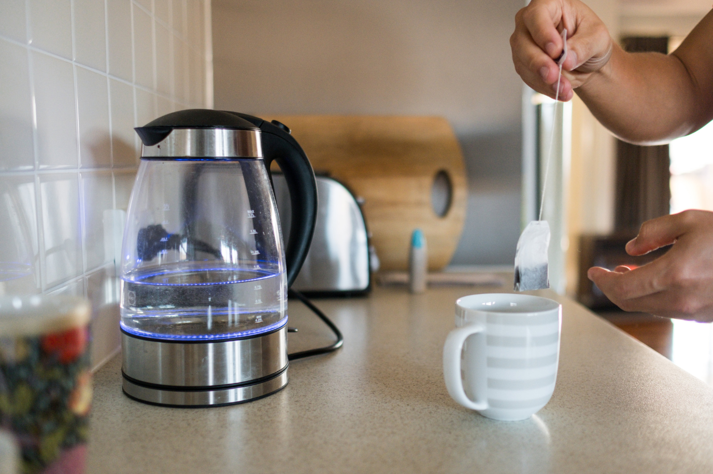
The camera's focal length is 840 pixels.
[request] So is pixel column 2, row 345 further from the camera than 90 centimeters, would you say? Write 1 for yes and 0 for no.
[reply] 0
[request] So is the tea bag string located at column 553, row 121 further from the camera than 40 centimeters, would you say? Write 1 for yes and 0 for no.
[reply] 1
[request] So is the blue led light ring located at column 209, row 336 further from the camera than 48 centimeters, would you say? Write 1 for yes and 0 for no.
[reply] 1
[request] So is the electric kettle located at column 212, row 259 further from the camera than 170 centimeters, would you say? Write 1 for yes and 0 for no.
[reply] 0
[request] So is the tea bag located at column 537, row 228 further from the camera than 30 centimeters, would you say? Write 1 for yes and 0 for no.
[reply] 1
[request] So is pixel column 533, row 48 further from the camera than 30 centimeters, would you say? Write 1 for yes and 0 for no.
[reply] 1
